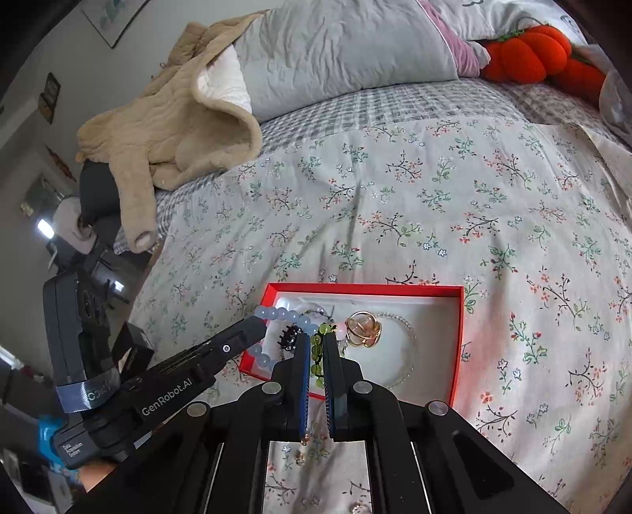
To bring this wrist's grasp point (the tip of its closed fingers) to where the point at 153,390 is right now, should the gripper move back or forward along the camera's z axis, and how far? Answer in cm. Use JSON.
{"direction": "back", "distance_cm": 4.2}

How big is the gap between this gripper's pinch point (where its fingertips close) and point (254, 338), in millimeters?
66

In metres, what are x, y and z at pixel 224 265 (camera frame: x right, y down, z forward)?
(-0.150, -0.022, 0.377)

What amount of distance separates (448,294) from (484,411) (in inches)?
4.16

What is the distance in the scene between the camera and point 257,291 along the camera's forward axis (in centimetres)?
31.2

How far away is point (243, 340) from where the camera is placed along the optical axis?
0.165m

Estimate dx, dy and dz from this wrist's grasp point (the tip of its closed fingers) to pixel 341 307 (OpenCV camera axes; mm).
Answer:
(20, -11, 81)

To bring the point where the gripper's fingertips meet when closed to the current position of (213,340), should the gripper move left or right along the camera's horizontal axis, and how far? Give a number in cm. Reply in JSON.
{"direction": "left", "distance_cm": 7.1}

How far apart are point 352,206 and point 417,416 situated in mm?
308

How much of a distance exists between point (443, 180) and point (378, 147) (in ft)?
0.378

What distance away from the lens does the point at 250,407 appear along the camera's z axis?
6.9 cm

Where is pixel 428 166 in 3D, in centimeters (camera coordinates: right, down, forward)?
(16.1, -16.2, 29.9)

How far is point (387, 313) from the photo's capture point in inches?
7.35

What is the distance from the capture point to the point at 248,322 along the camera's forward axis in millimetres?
178

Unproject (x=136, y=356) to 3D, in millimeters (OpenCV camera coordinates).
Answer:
(-331, 142, 340)

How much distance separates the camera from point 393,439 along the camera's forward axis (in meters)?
0.054

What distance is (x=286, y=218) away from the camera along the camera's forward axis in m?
0.395

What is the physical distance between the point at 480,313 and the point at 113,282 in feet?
8.710

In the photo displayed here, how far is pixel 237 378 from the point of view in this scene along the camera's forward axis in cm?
26.0

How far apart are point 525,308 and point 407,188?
22.2cm

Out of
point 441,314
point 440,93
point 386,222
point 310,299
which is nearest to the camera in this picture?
point 441,314

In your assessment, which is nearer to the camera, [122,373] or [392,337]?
[392,337]

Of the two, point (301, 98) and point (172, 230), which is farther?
point (172, 230)

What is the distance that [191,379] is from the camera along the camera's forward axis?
0.346ft

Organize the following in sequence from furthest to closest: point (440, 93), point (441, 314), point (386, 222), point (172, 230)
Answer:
point (172, 230)
point (440, 93)
point (386, 222)
point (441, 314)

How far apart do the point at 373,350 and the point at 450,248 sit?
13.6 cm
